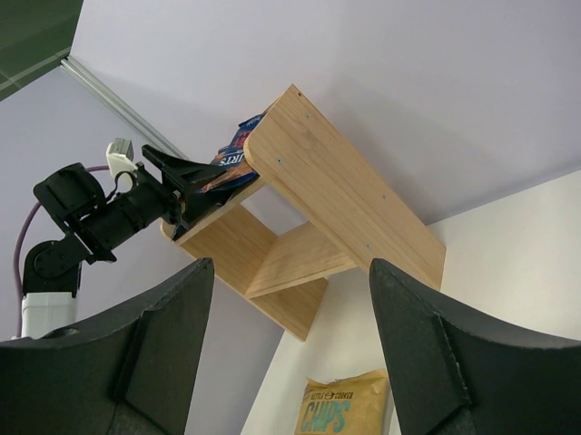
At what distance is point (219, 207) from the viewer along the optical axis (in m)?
0.640

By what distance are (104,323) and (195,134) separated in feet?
3.120

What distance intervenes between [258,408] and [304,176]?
64.1 centimetres

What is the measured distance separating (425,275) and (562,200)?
0.276m

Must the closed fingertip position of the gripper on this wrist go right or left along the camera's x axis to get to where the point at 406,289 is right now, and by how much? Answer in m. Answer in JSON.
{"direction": "right", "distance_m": 0.035}

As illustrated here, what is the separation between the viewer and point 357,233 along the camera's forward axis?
1.987 feet

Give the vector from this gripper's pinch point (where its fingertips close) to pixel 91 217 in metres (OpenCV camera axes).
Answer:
(-0.264, -0.024, 0.313)

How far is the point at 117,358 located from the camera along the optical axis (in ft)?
0.231

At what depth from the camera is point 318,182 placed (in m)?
0.584

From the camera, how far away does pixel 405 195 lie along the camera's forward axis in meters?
0.856

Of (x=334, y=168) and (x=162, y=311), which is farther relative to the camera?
(x=334, y=168)

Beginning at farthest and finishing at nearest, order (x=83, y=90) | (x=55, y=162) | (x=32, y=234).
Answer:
(x=83, y=90)
(x=55, y=162)
(x=32, y=234)

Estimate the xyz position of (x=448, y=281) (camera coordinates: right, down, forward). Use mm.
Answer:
(309, 120, 707)

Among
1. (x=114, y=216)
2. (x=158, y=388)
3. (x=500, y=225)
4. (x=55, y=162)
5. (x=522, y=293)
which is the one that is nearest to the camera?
(x=158, y=388)

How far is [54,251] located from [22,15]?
2817mm

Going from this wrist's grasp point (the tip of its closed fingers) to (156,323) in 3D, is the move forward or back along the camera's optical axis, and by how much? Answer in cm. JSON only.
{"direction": "back", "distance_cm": 6.0}

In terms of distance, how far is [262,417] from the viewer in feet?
2.798

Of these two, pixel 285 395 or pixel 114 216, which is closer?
pixel 114 216

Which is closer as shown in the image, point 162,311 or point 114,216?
point 162,311

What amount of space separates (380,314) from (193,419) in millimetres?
902

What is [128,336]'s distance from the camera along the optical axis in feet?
0.248

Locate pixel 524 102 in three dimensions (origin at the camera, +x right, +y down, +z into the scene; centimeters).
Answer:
(40.5, -20.9, 61.9)

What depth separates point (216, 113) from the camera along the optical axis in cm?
89.3

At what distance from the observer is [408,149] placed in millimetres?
766

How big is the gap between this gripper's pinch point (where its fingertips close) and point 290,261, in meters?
0.658

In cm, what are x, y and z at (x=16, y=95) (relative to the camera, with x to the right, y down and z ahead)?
(-67.3, -30.6, 85.3)

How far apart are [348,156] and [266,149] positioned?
7.29 inches
